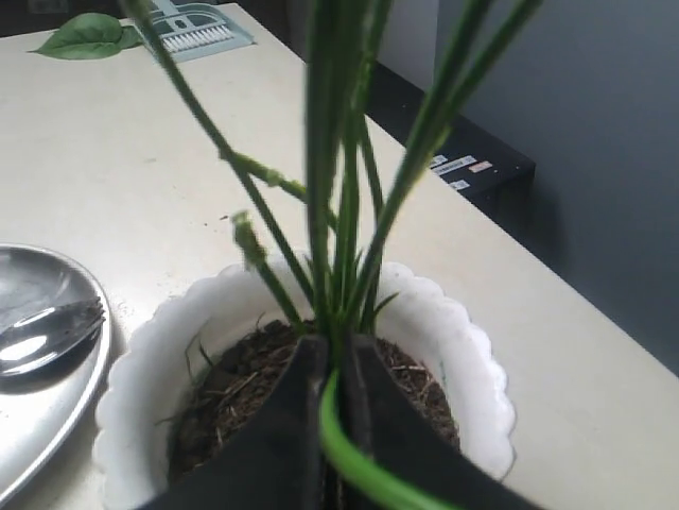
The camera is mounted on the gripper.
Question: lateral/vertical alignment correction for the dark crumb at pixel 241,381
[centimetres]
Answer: Left by 3.2 centimetres, then down by 3.9 centimetres

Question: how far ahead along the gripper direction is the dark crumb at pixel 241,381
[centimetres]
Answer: About 5.0 centimetres

